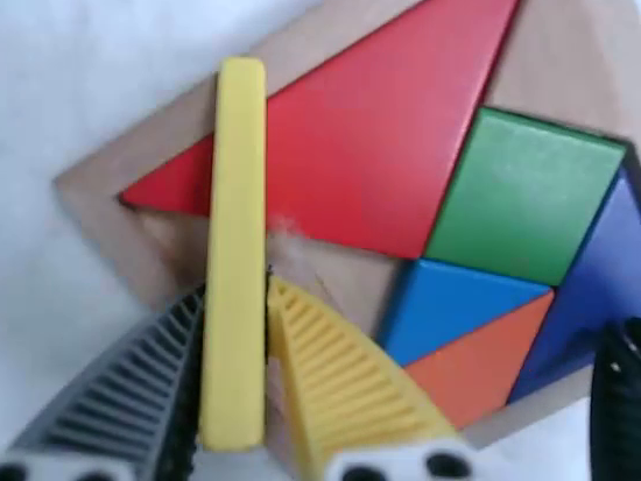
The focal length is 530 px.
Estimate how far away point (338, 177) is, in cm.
11.2
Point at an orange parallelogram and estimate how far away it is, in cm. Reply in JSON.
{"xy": [479, 372], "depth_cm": 12.9}
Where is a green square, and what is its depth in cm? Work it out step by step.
Pixel: (525, 196)
Endpoints: (498, 272), (554, 124)
Apparent size = sqrt((554 - 498)^2 + (272 - 124)^2) = 158 px
True size: about 3.4 cm
Depth = focal length * true size / apparent size = 530 * 3.4 / 158 = 11.4 cm
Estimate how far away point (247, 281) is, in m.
0.09
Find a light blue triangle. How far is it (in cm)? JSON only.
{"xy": [455, 302], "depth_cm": 12.2}
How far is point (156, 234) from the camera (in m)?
0.12
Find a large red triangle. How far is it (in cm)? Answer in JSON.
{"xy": [361, 143], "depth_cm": 11.0}
